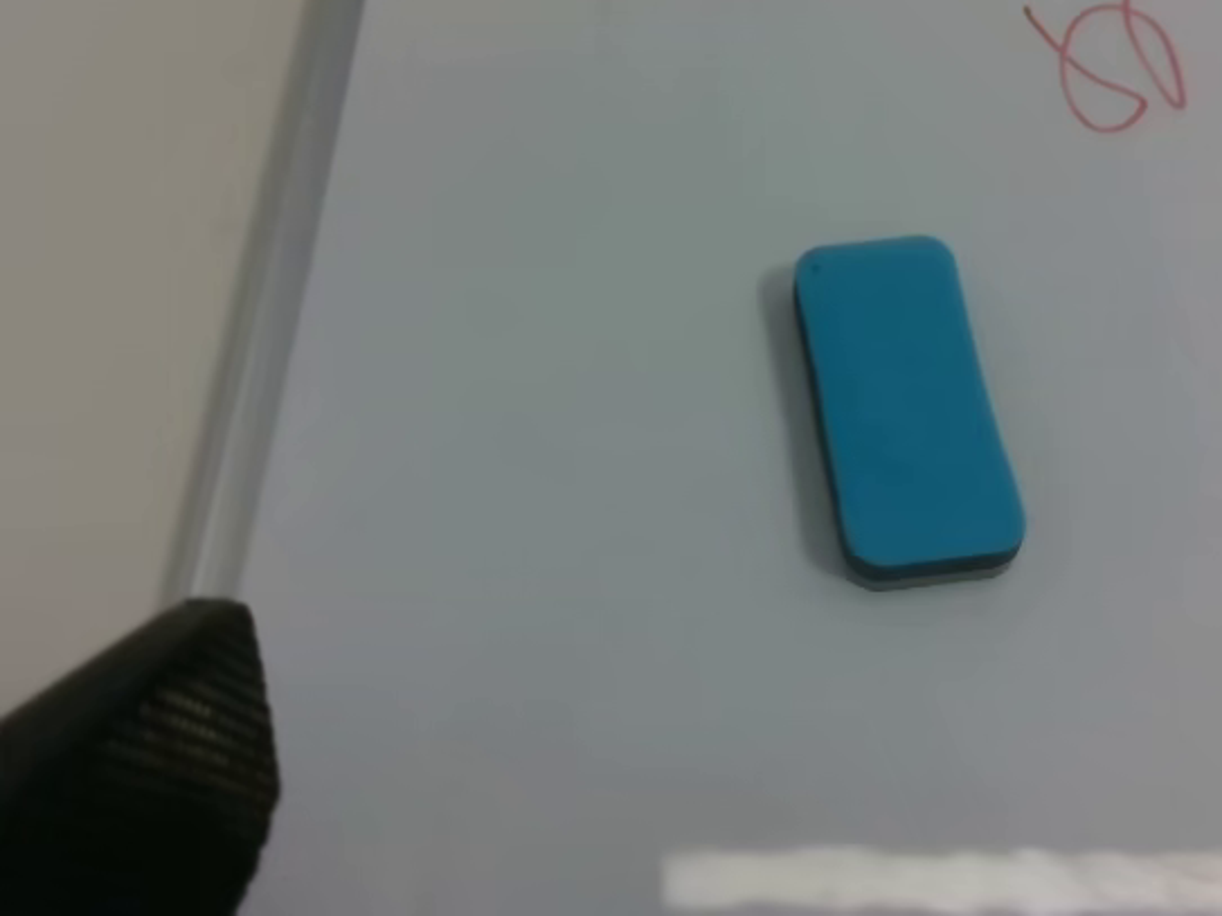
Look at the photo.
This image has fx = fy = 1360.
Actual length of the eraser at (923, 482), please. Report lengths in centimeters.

approx. 10.3 centimeters

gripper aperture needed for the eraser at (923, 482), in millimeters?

approx. 47 millimeters

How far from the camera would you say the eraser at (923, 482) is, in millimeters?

approx. 371 millimeters

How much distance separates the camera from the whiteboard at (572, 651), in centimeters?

approx. 36.2 centimeters

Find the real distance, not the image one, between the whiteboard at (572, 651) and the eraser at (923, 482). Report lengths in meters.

approx. 0.105 meters

